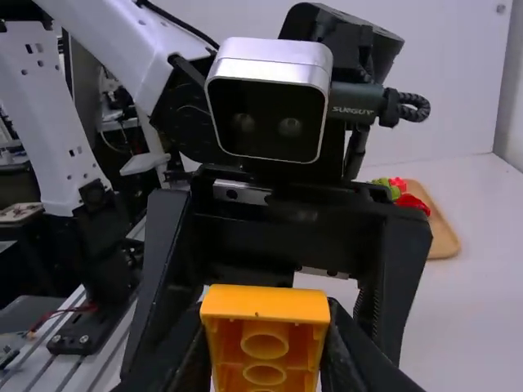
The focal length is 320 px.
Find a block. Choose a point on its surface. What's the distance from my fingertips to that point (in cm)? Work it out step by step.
Where the fingertips would meet: at (264, 317), depth ≈ 9.5 cm
Block: at (265, 305), depth ≈ 8.0 cm
Forward = object depth - fingertip depth = 8.0 - 9.5 = -1.5 cm
Right of the fingertips ≈ 0.0 cm
Down from the fingertips ≈ -0.9 cm
Total distance = √(forward² + right² + down²) = √((-1.5)² + 0.0² + (-0.9)²) = 1.7 cm
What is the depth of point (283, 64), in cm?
10.5
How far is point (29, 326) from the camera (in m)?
0.454
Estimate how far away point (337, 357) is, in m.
0.070
